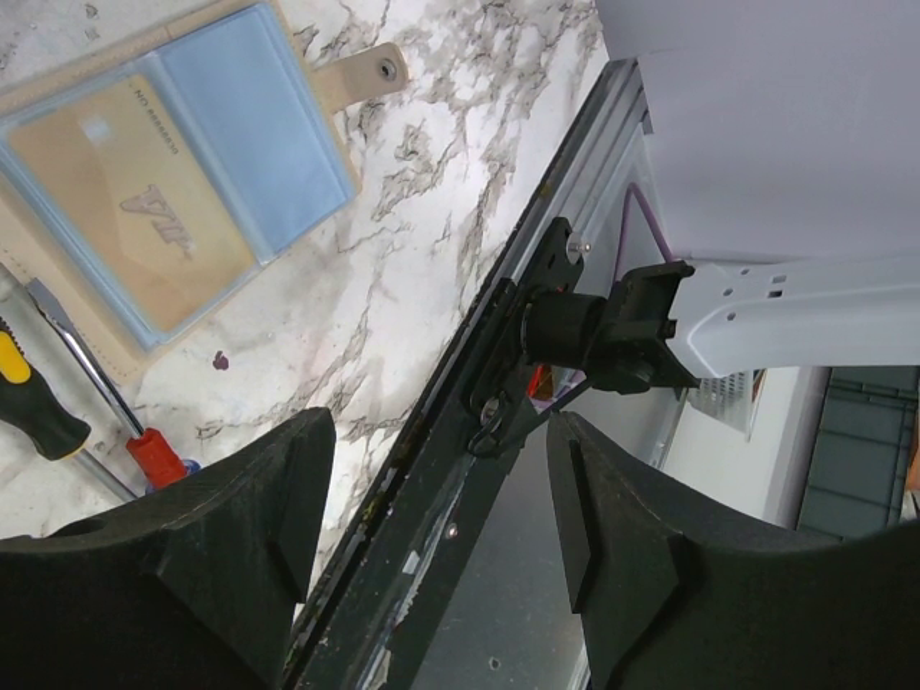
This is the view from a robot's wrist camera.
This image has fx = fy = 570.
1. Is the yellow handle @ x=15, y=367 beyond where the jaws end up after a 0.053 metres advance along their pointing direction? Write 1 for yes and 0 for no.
0
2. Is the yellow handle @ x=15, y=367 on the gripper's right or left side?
I'm going with left.
